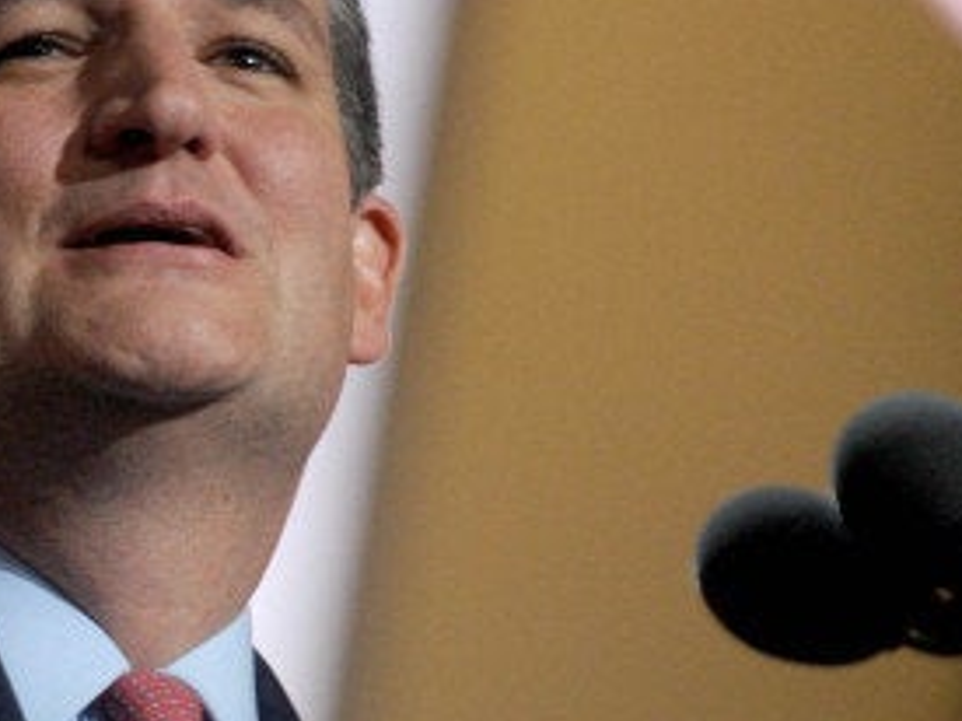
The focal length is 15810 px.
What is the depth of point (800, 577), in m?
4.223
